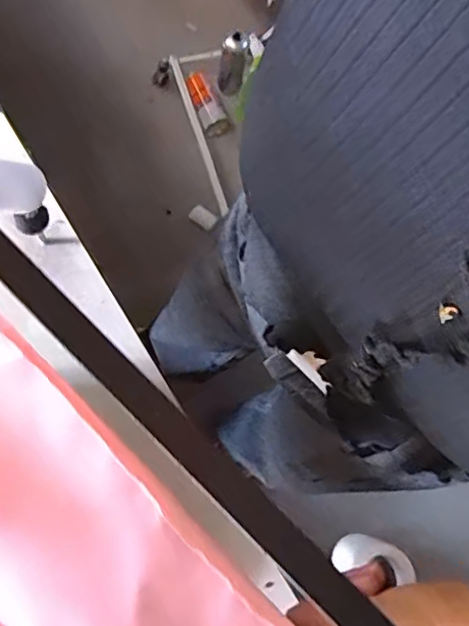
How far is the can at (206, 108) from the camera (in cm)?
151.3
